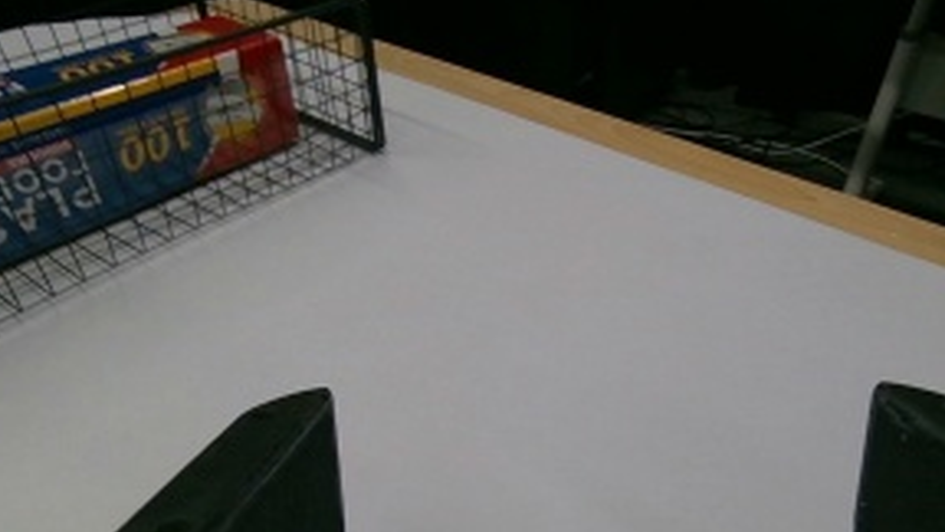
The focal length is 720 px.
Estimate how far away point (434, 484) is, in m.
0.231
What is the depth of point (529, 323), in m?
0.291
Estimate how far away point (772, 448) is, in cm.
24.8
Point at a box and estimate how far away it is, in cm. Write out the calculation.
Location: (11, 159)
Endpoints: (24, 69), (79, 234)
Size in the image = √((79 − 24)² + (234 − 69)²) = 174 px
Real size ≈ 7.4 cm
Distance = focal length × real size ÷ size in the image = 720 × 7.4 ÷ 174 = 30.6 cm
